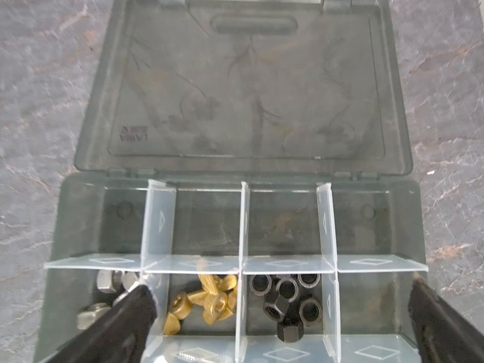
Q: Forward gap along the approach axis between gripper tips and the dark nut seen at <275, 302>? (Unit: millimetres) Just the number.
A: 85
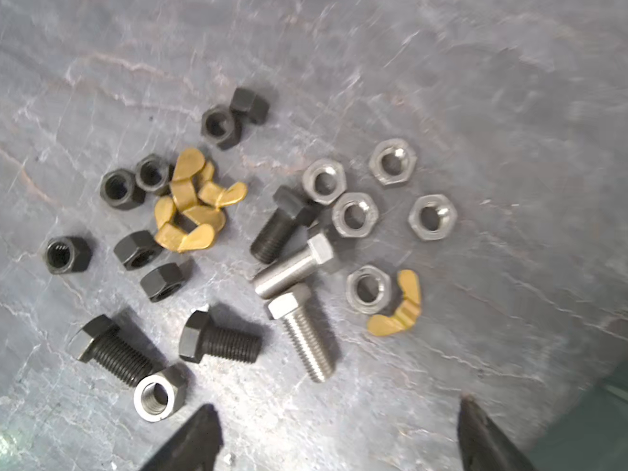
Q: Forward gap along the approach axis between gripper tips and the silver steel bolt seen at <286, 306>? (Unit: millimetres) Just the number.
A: 76
